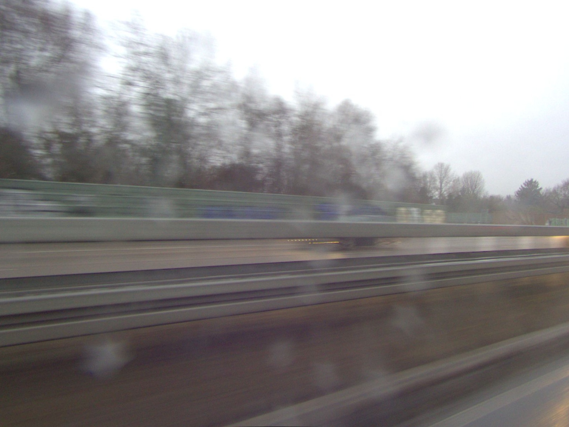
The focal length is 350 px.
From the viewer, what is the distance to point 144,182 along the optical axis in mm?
21213

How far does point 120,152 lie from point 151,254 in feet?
69.7

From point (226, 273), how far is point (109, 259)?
1.22 metres

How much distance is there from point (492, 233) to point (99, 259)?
5.64m

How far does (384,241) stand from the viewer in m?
4.39

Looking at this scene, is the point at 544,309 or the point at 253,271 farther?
the point at 544,309

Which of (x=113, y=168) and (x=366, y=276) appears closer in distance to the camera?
(x=366, y=276)

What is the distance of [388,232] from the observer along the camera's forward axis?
14.5 ft

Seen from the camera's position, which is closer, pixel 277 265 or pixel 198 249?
pixel 198 249

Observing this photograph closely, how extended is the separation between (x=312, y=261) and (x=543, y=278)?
20.5 feet

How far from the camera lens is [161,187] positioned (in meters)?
18.1

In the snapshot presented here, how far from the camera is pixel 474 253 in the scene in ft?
21.6

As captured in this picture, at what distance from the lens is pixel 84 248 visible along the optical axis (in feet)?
8.85

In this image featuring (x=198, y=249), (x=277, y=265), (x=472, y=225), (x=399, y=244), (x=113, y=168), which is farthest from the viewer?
(x=113, y=168)

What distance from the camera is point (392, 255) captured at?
5221 mm

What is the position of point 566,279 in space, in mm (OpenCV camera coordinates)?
(6193, 1402, 7810)

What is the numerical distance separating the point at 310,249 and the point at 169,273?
1.55 m

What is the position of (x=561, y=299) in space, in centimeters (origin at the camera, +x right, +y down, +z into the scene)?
(480, 143, 616)

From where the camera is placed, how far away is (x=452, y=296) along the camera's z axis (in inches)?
234

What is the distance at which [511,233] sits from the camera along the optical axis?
20.4 feet

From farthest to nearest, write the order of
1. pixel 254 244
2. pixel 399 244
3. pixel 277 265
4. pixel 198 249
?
pixel 399 244
pixel 277 265
pixel 254 244
pixel 198 249

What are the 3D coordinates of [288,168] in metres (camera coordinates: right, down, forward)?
(0.27, -2.89, 23.29)

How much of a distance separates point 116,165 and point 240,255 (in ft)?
81.5
